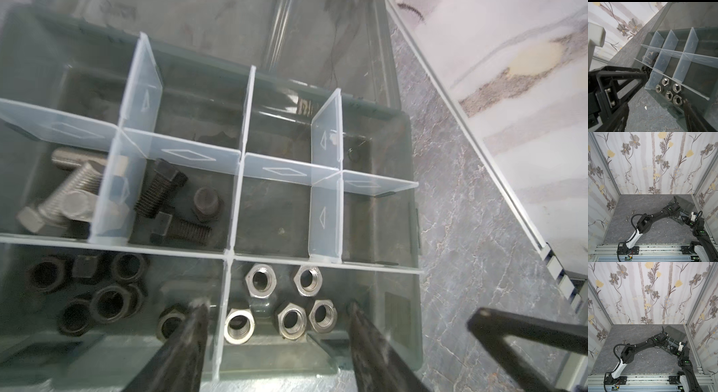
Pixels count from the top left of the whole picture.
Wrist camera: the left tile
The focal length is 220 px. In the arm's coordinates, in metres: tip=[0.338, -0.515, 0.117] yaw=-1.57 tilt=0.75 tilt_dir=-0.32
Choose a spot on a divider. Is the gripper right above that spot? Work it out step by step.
Divider: pixel (223, 305)
Going straight down, the gripper lands at: (243, 286)
Gap right in the picture: about -0.019 m
Gap up in the picture: about -0.003 m
Picture right, in the arm's axes = (cos(yaw), sin(yaw)) = (cos(-1.57), sin(-1.57)) = (0.001, -1.000)
Picture up, in the arm's axes = (-sin(yaw), cos(yaw)) = (1.000, 0.001)
Move = gap right * picture right + gap up * picture up = -0.019 * (0.001, -1.000) + (-0.003) * (1.000, 0.001) = (-0.003, 0.019) m
New position = tip + move = (0.338, -0.515) + (-0.003, 0.019) = (0.335, -0.496) m
Length of the move = sqrt((-0.003)^2 + 0.019^2) = 0.019 m
Lined up (within 0.02 m)? 0.019 < 0.02, so yes
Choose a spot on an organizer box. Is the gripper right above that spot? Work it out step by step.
Organizer box: pixel (415, 215)
Going straight down, the gripper lands at: (243, 286)
Gap right in the picture: about 0.134 m
Gap up in the picture: about 0.052 m
Picture right, in the arm's axes = (cos(yaw), sin(yaw)) = (cos(-1.57), sin(-1.57)) = (0.001, -1.000)
Picture up, in the arm's axes = (-sin(yaw), cos(yaw)) = (1.000, 0.001)
Move = gap right * picture right + gap up * picture up = 0.134 * (0.001, -1.000) + 0.052 * (1.000, 0.001) = (0.052, -0.134) m
New position = tip + move = (0.338, -0.515) + (0.052, -0.134) = (0.390, -0.649) m
Length of the move = sqrt(0.052^2 + (-0.134)^2) = 0.144 m
Lined up (within 0.02 m)? 0.144 >= 0.02, so no
